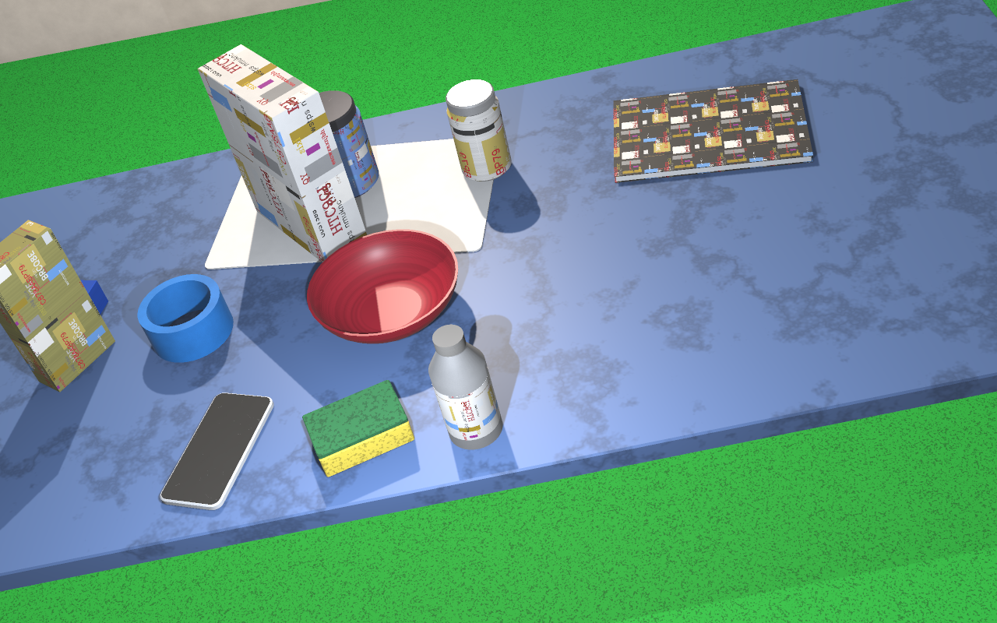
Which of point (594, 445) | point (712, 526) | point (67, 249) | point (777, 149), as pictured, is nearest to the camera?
point (594, 445)

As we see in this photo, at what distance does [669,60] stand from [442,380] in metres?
0.700

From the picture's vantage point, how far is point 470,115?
4.722 feet

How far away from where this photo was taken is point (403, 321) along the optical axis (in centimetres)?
135.1

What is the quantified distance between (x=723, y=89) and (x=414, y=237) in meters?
0.461

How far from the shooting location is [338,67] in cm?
355.3

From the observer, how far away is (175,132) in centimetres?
345.8

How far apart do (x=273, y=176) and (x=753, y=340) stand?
58.5 centimetres

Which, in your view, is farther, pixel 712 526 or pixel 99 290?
pixel 712 526

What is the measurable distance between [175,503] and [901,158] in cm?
89.9

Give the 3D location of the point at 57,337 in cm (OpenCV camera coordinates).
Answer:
(-49.6, 2.9, 135.2)

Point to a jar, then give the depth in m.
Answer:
(478,130), 1.451 m

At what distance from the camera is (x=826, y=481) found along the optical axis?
2.192 m

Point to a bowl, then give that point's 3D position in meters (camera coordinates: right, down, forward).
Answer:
(383,286), at (-0.134, -0.029, 1.400)

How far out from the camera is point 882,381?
116.9cm

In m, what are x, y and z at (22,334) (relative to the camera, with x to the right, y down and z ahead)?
(-0.519, 0.025, 1.312)

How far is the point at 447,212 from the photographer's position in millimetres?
1482

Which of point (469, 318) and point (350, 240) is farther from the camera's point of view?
point (350, 240)

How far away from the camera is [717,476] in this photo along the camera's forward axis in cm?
224.5
